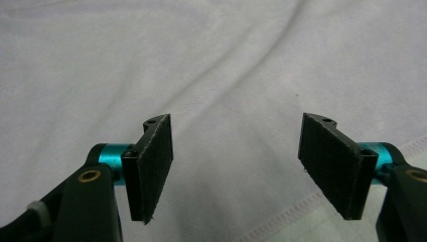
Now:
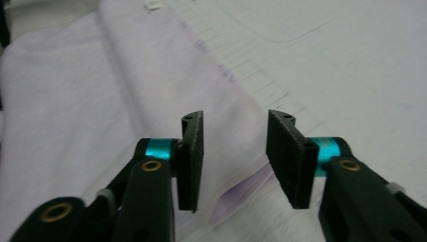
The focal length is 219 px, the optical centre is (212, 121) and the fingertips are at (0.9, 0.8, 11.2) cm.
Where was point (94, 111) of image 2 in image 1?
[82, 99]
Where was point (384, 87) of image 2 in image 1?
out of view
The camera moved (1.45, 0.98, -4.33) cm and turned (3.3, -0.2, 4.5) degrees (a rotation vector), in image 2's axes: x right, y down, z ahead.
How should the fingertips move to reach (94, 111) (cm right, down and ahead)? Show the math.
Same point in image 1: (82, 99)
Lens distortion: small
With the camera's turn undone = (82, 99) rotated by (-3.3, 0.2, -4.5) degrees = (83, 122)
Shift in x = 83 − 94 = -11 px
Pixels from centre = 83 − 212 = -129 px
Depth = (focal length × move right − pixels from centre × move ahead) / shift = (219 × 1.45 − (-129) × (-4.33)) / (-11) = (317.55 − 558.57) / (-11) = -241.02 / (-11) = 21.9 cm
Right of the camera = (x − centre x) × depth / focal length = (94 − 212) × 21.9 / 219 = -11.8 cm
Down from the camera = (y − centre y) × depth / focal length = (111 − 121) × 21.9 / 219 = -1.0 cm
From the fingertips = (right, down, depth) − fingertips = (-11.8, -1.0, 21.9) − (0.9, 0.8, 11.2) = (-12.7, -1.8, 10.7) cm
Between the fingers? no
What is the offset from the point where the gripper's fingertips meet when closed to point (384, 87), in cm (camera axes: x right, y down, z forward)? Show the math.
Same point in image 1: out of view, so can't triangulate
Depth by eye ≈ 18.7 cm
Right of the camera = (x − centre x) × depth / focal length = (384 − 212) × 18.7 / 219 = 14.7 cm
Down from the camera = (y − centre y) × depth / focal length = (87 − 121) × 18.7 / 219 = -2.9 cm
From the fingertips = (right, down, depth) − fingertips = (14.7, -2.9, 18.7) − (0.9, 0.8, 11.2) = (13.8, -3.7, 7.5) cm
Between the fingers? no
